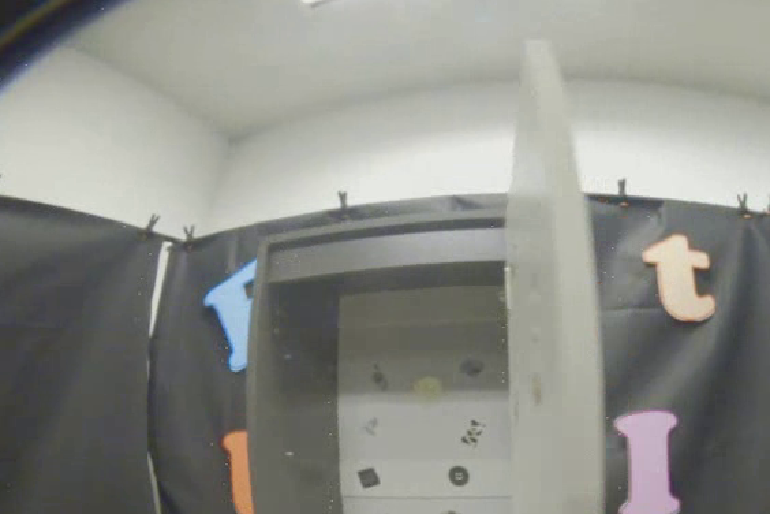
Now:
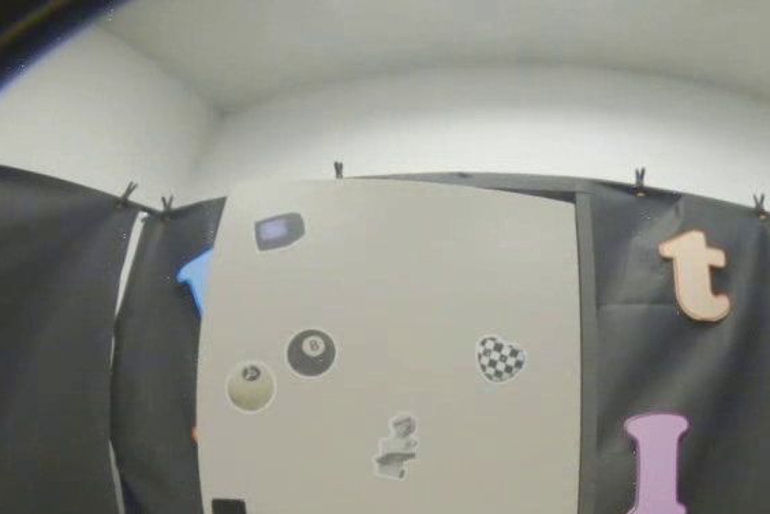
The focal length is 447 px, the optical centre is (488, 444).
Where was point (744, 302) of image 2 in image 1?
[731, 301]
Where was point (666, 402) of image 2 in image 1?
[656, 400]
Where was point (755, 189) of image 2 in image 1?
[739, 189]
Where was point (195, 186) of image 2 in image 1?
[214, 216]
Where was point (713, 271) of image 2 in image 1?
[697, 272]
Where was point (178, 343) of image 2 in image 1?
[207, 361]
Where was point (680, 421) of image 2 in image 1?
[669, 418]
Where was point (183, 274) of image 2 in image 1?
[209, 298]
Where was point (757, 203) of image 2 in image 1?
[740, 202]
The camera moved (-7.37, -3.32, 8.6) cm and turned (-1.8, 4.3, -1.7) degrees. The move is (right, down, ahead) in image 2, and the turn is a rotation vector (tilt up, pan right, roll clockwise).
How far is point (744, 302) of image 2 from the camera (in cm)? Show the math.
Match in image 1: (731, 301)
Lens distortion: too large to triangulate
Estimated depth ≈ 94.9 cm
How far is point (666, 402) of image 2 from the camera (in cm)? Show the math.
Match in image 1: (656, 400)
Lens distortion: too large to triangulate
Estimated depth ≈ 95.4 cm
